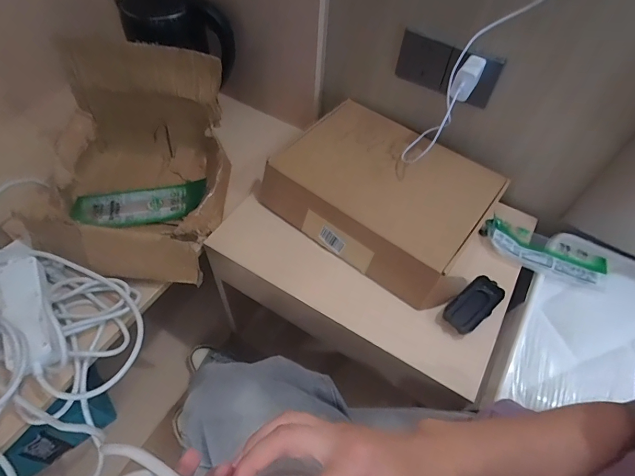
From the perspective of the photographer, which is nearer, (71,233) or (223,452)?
(223,452)

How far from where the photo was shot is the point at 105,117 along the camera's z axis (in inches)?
27.40

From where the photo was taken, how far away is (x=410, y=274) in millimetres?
594

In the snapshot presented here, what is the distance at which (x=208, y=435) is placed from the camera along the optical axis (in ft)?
1.428

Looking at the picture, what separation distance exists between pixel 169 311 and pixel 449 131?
2.498ft

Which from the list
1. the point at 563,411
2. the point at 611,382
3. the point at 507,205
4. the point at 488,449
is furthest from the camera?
the point at 507,205

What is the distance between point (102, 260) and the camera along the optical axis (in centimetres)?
58.5

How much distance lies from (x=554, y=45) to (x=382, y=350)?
48.0 centimetres

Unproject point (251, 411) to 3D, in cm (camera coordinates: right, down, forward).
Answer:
(-7.1, 18.8, 41.7)

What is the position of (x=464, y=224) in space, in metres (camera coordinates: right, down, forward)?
(0.259, -0.023, 0.675)

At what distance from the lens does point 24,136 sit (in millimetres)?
724

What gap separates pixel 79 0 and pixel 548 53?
690 mm

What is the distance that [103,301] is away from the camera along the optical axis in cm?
60.4

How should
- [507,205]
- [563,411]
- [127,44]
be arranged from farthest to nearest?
[507,205]
[127,44]
[563,411]

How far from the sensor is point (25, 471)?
2.363ft

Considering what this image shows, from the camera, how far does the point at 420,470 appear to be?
280mm

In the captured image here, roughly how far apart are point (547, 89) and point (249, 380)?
592mm

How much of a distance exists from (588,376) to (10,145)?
1.052 m

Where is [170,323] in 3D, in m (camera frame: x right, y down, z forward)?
(-0.371, 0.215, 0.966)

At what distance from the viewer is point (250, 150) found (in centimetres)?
93.1

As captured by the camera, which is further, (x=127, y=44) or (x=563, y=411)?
(x=127, y=44)

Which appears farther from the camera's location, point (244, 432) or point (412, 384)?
point (412, 384)

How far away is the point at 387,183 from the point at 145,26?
50.6cm
